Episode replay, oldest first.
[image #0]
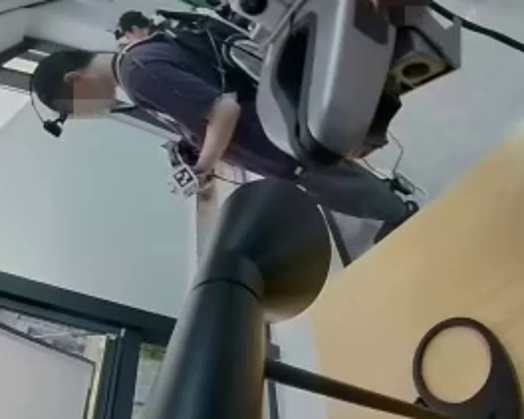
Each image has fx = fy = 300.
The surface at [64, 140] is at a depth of 161 cm.
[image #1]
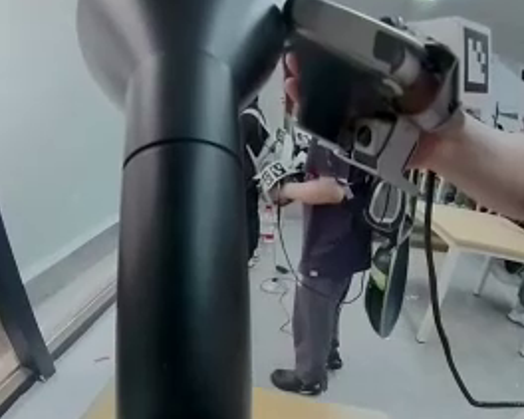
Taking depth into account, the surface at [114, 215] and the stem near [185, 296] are 170 cm apart.
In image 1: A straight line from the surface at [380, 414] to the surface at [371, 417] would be 3 cm long.
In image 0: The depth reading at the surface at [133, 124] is 218 cm.
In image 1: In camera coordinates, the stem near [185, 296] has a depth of 9 cm.
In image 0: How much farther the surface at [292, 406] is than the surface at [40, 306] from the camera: 24 cm.
